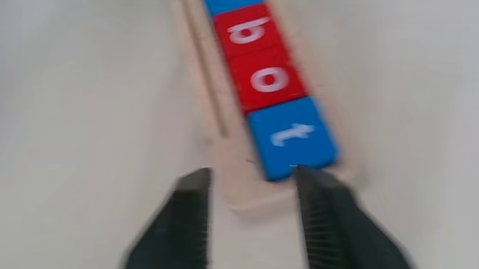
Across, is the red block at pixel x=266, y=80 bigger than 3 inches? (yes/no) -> no
